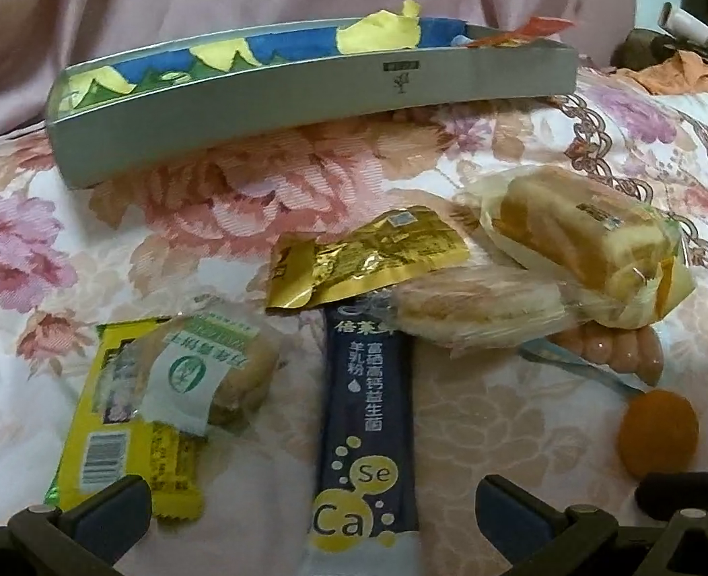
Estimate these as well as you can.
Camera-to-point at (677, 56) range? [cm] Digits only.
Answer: 68.2
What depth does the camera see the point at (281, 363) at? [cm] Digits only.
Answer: 21.3
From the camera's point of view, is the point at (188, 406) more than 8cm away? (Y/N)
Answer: Y
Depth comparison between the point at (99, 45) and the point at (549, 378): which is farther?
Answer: point at (99, 45)
